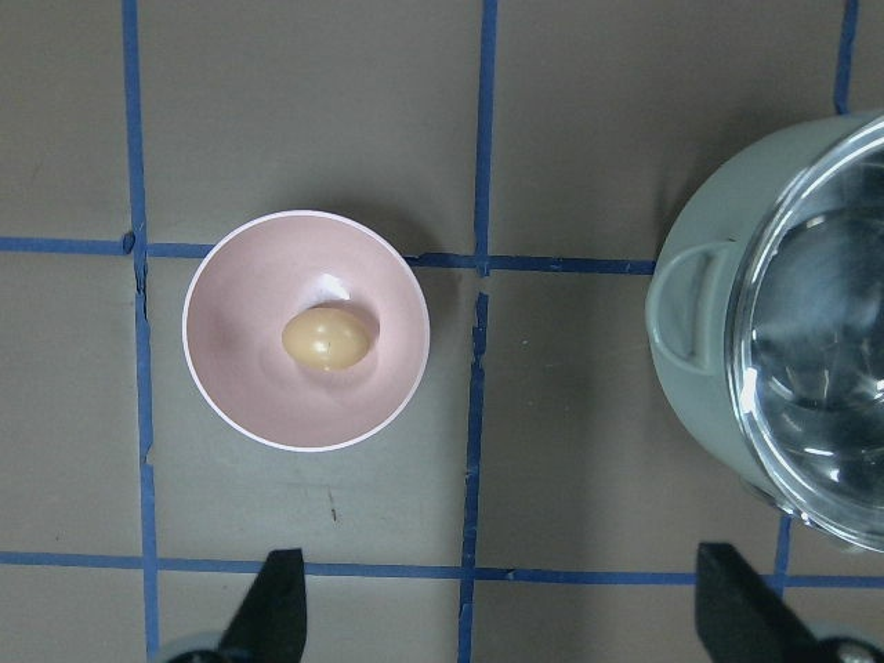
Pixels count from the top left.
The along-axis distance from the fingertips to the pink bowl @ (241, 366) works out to 27.2 cm.
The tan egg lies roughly 27.6 cm from the fingertips.
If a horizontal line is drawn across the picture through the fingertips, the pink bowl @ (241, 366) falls above it.
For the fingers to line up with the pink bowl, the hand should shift 15.2 cm left.
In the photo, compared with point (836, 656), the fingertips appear higher.
